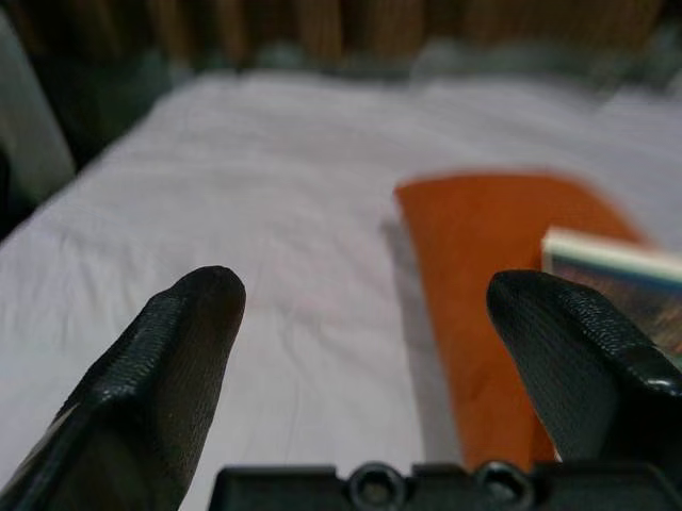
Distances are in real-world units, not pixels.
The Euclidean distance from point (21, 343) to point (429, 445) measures 41 centimetres.
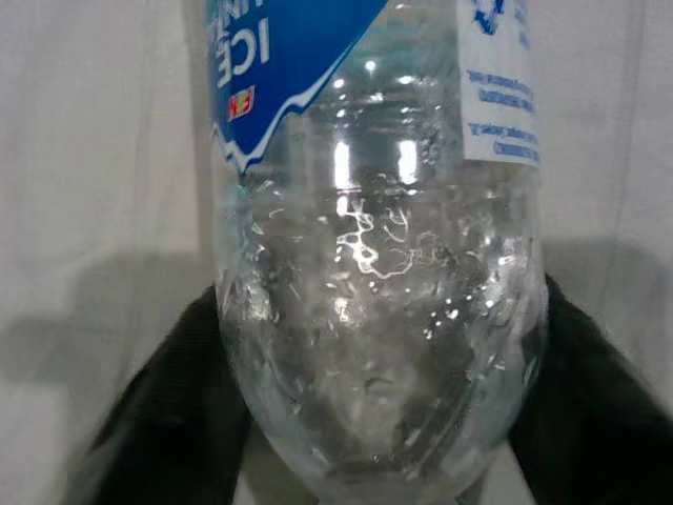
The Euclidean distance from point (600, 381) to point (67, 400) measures 12 centimetres.
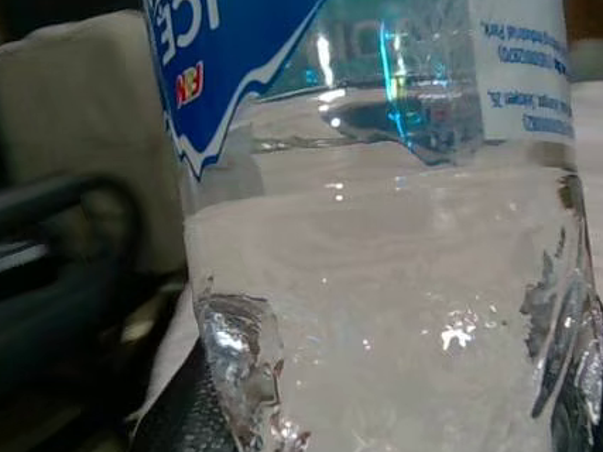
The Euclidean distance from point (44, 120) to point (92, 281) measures 25 centimetres.
